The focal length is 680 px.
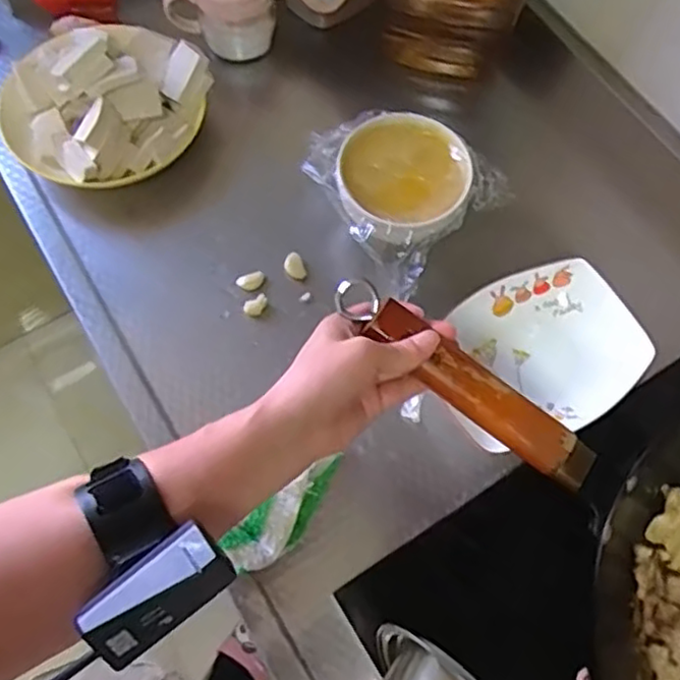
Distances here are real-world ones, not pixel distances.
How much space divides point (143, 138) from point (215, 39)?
0.156m

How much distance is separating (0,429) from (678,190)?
1.431 metres

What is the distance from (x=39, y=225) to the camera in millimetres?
672

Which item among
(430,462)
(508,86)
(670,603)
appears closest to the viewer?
(670,603)

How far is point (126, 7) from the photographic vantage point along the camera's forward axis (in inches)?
32.43

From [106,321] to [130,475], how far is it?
12.96 inches

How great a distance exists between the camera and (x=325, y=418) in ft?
1.254

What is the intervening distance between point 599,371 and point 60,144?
55.9 centimetres

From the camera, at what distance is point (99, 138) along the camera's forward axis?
0.635m

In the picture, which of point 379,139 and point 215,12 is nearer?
point 379,139

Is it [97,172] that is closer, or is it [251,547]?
[251,547]

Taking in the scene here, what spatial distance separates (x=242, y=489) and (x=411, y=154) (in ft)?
1.281

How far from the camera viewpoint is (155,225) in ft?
2.208

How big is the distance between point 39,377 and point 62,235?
94.1cm

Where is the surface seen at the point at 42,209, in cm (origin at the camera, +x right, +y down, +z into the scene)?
(-29.6, -13.0, 67.7)

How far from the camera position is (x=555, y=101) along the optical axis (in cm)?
78.1

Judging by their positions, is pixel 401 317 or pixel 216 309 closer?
pixel 401 317

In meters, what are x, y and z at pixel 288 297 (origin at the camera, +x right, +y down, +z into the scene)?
(-0.050, -0.041, 0.658)

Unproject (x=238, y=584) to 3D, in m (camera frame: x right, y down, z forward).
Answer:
(-0.082, 0.198, 0.552)

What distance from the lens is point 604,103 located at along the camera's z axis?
2.510 ft

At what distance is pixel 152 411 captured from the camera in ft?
1.986

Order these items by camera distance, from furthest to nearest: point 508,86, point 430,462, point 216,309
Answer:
point 508,86
point 216,309
point 430,462

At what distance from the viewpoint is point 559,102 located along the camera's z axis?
781 mm
